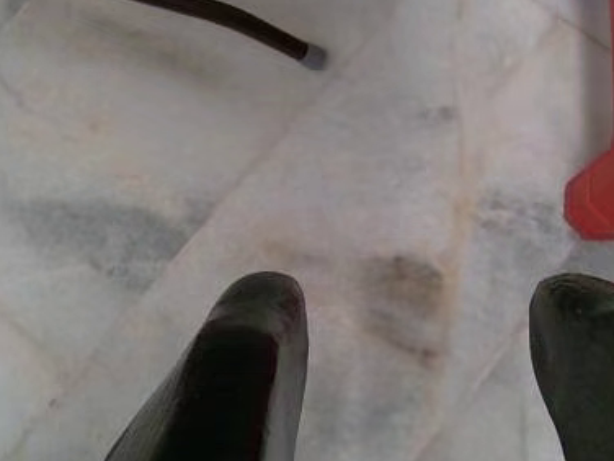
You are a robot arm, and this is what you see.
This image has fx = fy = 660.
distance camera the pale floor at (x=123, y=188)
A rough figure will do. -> The pale floor at (x=123, y=188) sits about 71 centimeters away.
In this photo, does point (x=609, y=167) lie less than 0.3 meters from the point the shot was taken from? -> no
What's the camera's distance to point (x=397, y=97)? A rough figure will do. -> 72 centimeters.
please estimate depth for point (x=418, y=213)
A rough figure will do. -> Roughly 70 centimeters.
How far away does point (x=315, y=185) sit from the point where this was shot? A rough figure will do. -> I'd say 71 centimeters.
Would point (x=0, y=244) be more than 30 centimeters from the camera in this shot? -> yes
